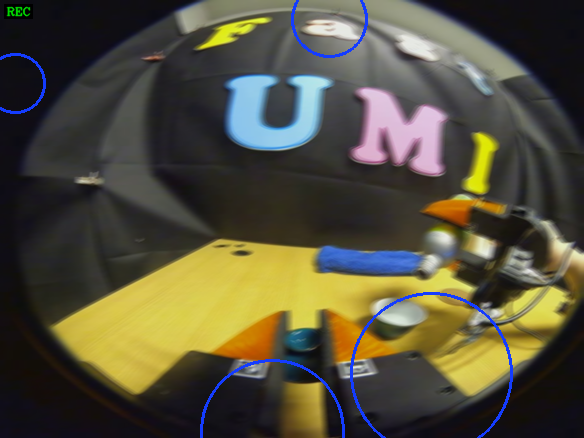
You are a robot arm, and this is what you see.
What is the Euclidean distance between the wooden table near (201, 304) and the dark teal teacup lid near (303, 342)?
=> 9.3 inches
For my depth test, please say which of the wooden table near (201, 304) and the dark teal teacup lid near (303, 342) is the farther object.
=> The wooden table
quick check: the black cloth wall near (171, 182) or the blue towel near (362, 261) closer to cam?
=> The blue towel
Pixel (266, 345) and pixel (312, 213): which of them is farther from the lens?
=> Pixel (312, 213)
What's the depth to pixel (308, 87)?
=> 20.1 inches
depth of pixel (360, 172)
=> 24.1 inches
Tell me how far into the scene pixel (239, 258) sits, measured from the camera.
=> 21.6 inches
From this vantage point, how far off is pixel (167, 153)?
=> 22.4 inches
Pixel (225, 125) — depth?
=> 21.5 inches
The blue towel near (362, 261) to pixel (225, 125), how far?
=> 24.8 inches
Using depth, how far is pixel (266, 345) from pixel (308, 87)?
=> 28.2 inches
